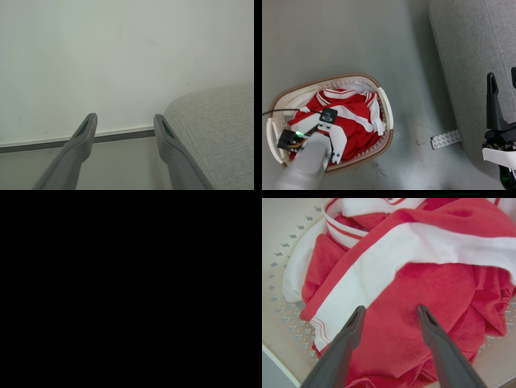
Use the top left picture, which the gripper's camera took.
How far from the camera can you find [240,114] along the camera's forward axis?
0.23m

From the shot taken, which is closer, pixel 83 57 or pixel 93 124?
pixel 93 124

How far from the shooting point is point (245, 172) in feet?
0.51

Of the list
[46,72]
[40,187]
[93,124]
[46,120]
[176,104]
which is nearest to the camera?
[40,187]

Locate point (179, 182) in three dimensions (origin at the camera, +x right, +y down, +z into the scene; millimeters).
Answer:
(23, 39, 60)

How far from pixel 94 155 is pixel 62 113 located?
245mm

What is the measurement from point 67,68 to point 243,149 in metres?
0.56

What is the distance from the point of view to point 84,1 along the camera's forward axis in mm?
469

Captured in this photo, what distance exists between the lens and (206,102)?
0.29m

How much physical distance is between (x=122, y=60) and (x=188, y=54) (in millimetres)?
238

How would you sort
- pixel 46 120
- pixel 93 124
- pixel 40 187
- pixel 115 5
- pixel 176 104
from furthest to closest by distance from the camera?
pixel 46 120 → pixel 115 5 → pixel 176 104 → pixel 93 124 → pixel 40 187

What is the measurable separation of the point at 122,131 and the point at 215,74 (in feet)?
1.52

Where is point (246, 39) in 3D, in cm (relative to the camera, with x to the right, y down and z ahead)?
(42.2, -19.5, 51.1)

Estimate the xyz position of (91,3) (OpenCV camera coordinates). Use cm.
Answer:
(-11.2, -28.7, 47.2)

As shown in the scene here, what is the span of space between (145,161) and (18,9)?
71.3 centimetres

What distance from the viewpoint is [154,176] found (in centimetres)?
51.4

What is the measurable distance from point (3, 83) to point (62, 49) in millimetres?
308

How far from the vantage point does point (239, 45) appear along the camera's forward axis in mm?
520

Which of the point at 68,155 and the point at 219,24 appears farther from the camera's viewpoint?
the point at 219,24

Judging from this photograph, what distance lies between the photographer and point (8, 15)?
0.48 meters

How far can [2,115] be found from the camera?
0.65 metres

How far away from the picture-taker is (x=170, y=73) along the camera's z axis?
0.57m

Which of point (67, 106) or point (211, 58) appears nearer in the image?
point (211, 58)
